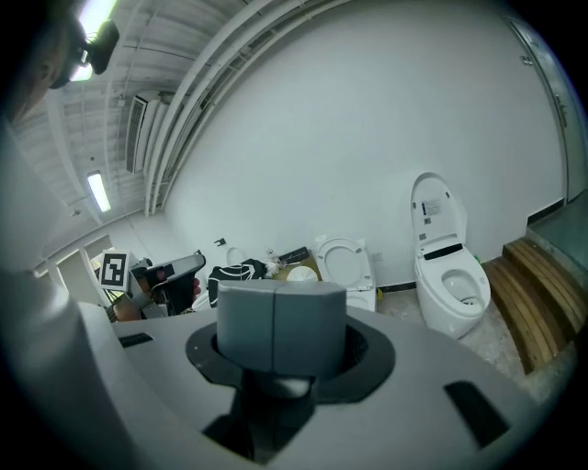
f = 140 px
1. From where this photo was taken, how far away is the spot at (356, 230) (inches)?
43 in
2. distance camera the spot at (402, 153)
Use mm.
724 mm
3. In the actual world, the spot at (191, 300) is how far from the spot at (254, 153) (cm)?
135 cm
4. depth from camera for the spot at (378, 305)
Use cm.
109 cm
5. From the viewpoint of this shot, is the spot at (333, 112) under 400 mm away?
Nope
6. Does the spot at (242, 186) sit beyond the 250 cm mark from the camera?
Nope
